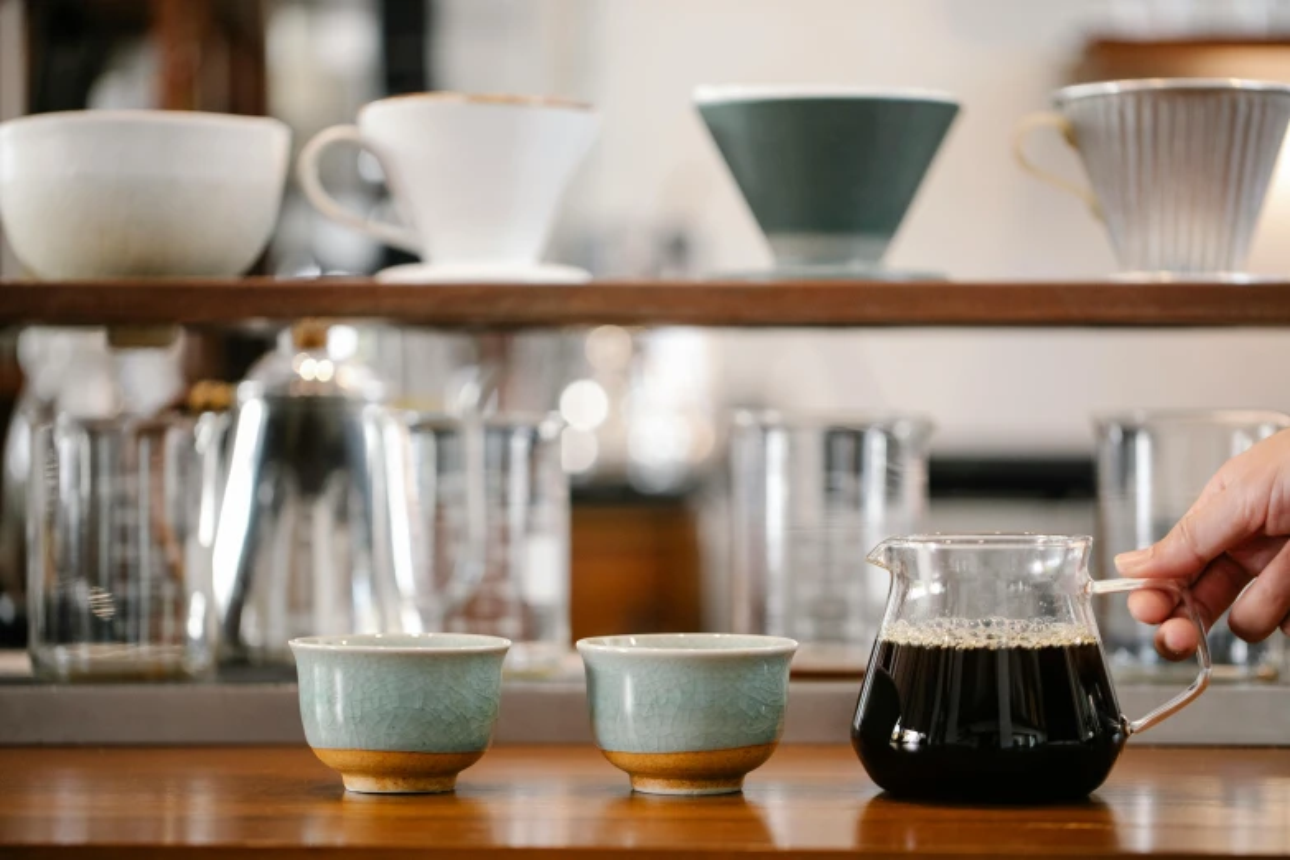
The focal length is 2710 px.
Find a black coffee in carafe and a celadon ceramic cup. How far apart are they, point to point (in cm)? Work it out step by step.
Black coffee in carafe: pixel (987, 712), depth ≈ 97.3 cm
Celadon ceramic cup: pixel (687, 707), depth ≈ 99.6 cm
Offset across the image ≈ 10.7 cm
Depth offset = 99.6 - 97.3 = 2.3 cm
Distance = √(offset across the image² + depth offset²) = √(10.7² + 2.3²) = 10.9 cm
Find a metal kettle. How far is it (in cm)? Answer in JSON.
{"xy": [302, 503], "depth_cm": 117.6}
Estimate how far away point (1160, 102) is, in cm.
108.0
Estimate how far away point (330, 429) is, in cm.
118.4
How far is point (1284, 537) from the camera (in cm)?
106.9
